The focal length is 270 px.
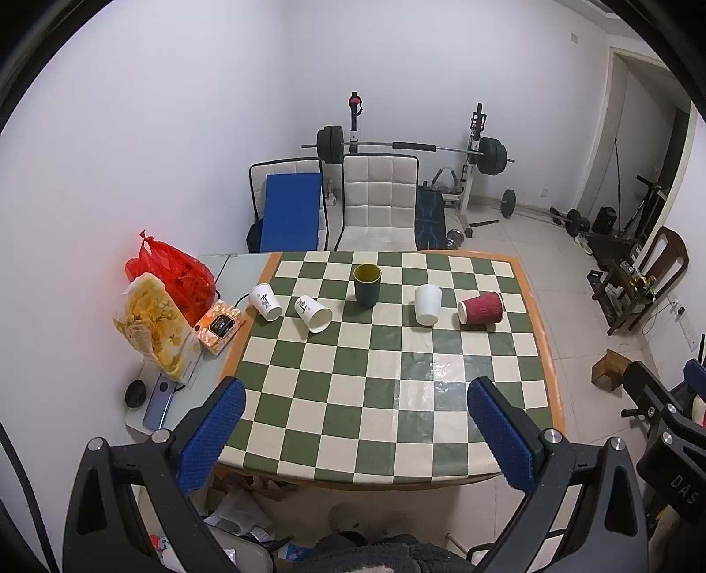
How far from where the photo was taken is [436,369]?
62.2 cm

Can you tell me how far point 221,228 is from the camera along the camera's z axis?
3.639 ft

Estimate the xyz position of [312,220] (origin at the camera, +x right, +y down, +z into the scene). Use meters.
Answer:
(-0.212, -0.391, 1.308)

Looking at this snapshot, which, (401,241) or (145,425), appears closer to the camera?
(145,425)

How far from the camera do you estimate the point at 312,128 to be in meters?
2.025

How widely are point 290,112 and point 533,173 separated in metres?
2.410

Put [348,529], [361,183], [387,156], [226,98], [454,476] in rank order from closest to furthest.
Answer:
[454,476] < [348,529] < [226,98] < [387,156] < [361,183]

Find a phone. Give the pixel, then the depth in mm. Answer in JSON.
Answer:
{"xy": [158, 403], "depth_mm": 548}

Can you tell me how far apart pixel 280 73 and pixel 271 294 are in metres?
1.730

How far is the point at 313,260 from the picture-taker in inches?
35.13

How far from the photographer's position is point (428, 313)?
66.2 cm

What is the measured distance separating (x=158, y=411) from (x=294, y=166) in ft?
4.151

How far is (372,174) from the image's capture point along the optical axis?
1324 millimetres

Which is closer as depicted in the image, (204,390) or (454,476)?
(454,476)

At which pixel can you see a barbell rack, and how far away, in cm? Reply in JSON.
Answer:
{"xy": [411, 146], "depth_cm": 184.4}

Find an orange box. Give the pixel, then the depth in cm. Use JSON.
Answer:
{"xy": [219, 326], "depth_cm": 65.7}

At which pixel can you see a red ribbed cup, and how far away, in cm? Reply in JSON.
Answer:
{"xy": [480, 308], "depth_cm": 65.3}

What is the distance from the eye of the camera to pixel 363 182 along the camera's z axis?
135.6 cm

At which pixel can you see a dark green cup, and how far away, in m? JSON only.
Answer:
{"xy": [367, 284], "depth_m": 0.683}

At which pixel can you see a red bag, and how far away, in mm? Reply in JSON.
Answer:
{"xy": [177, 276], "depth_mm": 647}

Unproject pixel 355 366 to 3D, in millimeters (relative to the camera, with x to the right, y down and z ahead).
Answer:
(2, 164, 638)

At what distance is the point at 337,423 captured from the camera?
546 mm

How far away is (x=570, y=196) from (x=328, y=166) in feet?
9.001
